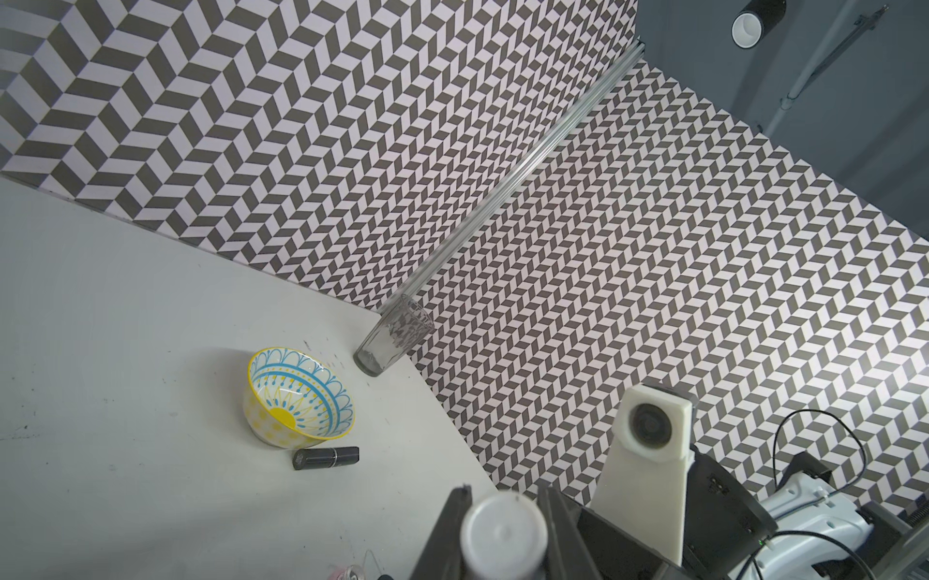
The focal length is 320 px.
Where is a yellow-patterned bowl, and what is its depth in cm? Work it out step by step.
Location: (298, 401)
Edges: (245, 392), (352, 406)
Size in pixels = √((352 - 245)² + (406 - 392)²) = 108 px
Physical size ≈ 12.2 cm
Distance = focal length × physical size / size in pixels = 320 × 12.2 / 108 = 36.1 cm
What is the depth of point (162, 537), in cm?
22.8
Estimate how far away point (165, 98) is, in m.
0.367
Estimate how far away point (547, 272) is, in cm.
80.1
